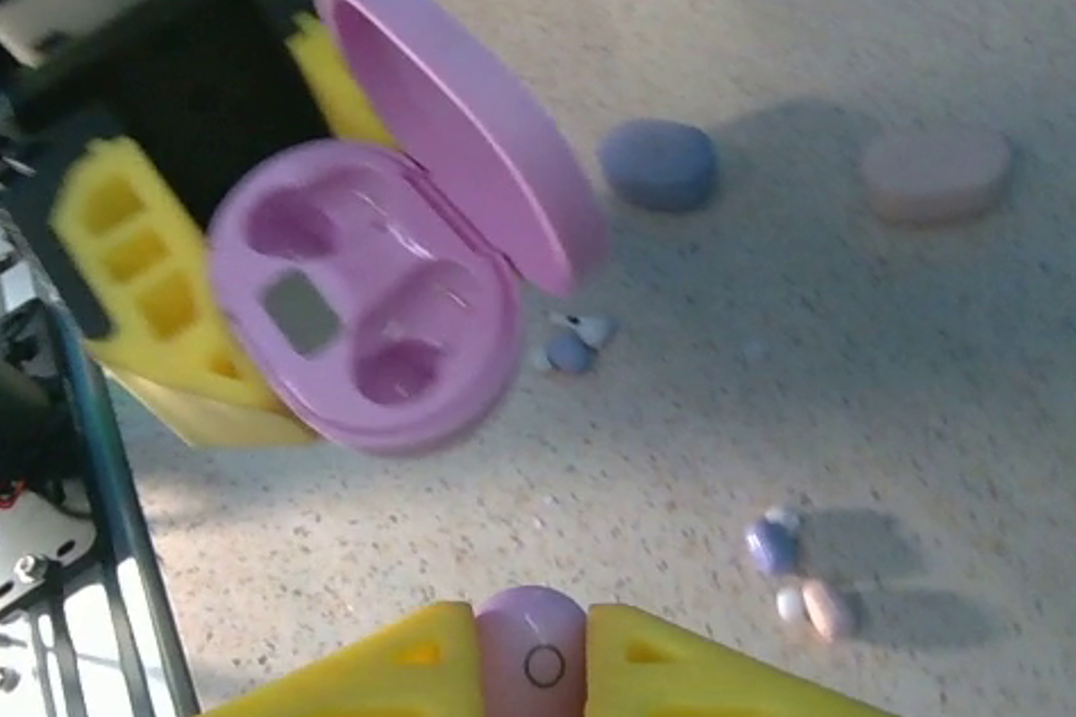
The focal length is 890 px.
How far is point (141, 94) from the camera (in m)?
0.179
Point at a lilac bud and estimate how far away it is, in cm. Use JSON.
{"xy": [775, 543], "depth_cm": 32.6}
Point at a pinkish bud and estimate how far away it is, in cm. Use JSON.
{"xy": [822, 611], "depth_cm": 30.8}
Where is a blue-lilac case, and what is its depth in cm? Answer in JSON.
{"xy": [659, 164], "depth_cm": 42.9}
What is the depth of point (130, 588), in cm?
41.6
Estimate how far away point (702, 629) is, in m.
0.330
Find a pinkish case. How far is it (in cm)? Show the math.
Location: (938, 173)
Endpoints: (935, 125), (935, 225)
Span in pixels = 225 - 125 = 100 px
Physical span ~ 4.5 cm
Depth = focal length * physical span / span in pixels = 890 * 4.5 / 100 = 40.0 cm
